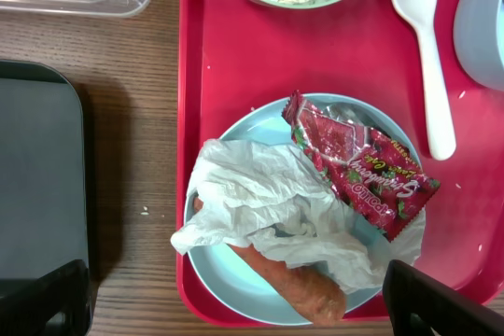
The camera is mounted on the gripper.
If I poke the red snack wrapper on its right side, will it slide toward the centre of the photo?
Yes.
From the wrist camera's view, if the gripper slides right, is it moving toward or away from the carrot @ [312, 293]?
Toward.
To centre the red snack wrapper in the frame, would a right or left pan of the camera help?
Right.
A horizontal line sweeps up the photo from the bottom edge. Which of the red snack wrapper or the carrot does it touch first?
The carrot.
